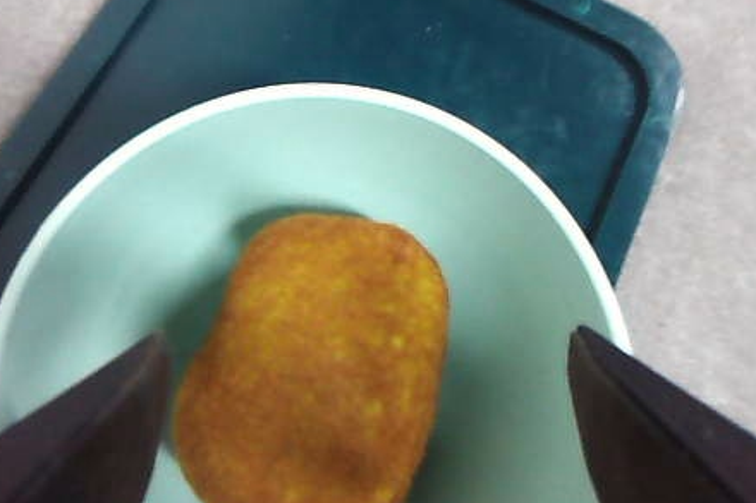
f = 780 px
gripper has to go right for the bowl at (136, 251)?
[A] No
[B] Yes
A
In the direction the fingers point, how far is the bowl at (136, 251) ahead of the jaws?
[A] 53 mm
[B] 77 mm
A
